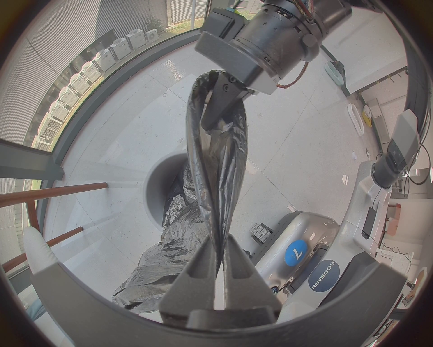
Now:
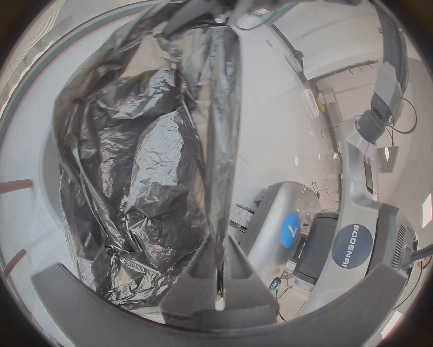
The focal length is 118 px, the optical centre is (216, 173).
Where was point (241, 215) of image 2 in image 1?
[262, 233]
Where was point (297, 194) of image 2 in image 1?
[312, 224]
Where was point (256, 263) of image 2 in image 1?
[262, 271]
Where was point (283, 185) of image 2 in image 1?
[299, 215]
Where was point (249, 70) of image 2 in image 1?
[287, 97]
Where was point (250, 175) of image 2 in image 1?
[279, 200]
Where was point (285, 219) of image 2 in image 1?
[291, 243]
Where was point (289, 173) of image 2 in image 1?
[321, 199]
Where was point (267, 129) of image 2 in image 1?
[302, 156]
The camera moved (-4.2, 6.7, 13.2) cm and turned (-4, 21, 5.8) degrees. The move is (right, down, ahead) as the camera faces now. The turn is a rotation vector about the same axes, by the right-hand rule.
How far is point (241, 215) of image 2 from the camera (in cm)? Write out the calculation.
Same point in image 1: (262, 233)
Lens distortion: too large to triangulate
Depth ≈ 37.0 cm
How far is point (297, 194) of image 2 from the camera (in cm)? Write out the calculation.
Same point in image 1: (312, 224)
Lens distortion: too large to triangulate
Depth ≈ 33.8 cm
